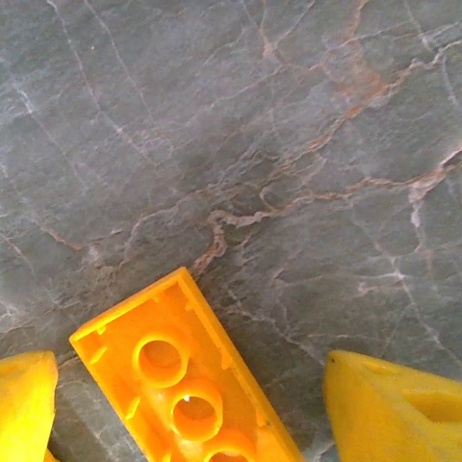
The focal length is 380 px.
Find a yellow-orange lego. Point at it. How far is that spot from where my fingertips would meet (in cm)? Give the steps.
Where the fingertips would meet: at (191, 369), depth ≈ 9.3 cm
Yellow-orange lego: at (159, 353), depth ≈ 9.3 cm
Forward = object depth - fingertip depth = 9.3 - 9.3 = 0.0 cm
Right of the fingertips ≈ -0.8 cm
Down from the fingertips ≈ -0.4 cm
Total distance = √(forward² + right² + down²) = √(0.0² + (-0.8)² + (-0.4)²) = 0.9 cm
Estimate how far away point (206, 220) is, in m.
0.095
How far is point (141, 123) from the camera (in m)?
0.093
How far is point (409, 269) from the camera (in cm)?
9.1
